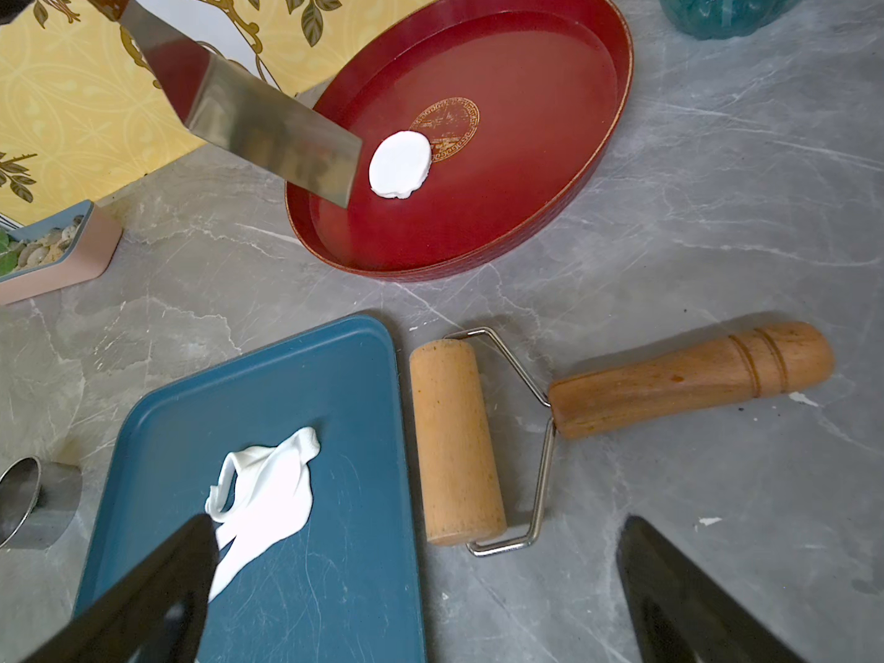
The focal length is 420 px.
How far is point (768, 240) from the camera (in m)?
0.22
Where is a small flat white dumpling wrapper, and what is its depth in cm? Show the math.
Position in the image: (399, 164)
Opposite edges: (391, 198), (408, 130)
Span in pixels = √((408 - 391)² + (198 - 130)²) = 70 px
Physical span ≈ 6.5 cm
Depth = focal length · physical span / span in pixels = 420 · 6.5 / 70 = 39.0 cm
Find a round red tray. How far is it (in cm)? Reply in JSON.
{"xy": [541, 41], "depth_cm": 36.4}
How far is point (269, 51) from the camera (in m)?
0.51
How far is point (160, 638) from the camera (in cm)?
8.1
